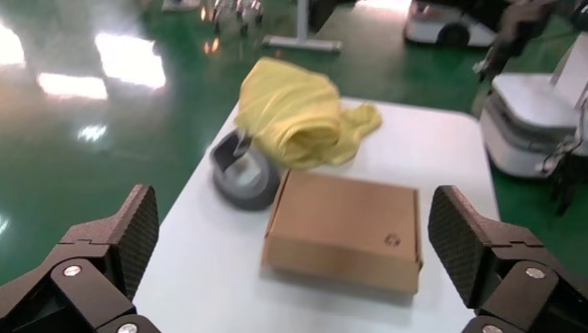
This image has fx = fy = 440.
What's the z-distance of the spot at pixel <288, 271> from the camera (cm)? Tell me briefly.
Roughly 66.2 cm.

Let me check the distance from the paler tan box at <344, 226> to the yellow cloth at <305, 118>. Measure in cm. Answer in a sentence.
It comes to 31.1 cm.

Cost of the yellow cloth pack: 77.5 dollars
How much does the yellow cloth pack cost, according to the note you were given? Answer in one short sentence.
The yellow cloth pack costs 77.5 dollars.

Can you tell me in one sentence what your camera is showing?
A crumpled yellow cloth, a grey roll of tape and a closed cardboard box sit on a white table above a shiny green floor, with black gripper fingers at the lower edges of the view.

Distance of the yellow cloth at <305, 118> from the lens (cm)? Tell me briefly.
92.6 cm from the camera.

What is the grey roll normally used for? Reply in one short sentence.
It looks like a roll of tape, which is used for sticking or sealing things.

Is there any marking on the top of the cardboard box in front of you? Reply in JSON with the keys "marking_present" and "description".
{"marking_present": true, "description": "a small, dark, roundish mark"}

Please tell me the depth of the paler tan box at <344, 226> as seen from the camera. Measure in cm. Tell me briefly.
About 69.4 cm from the camera.

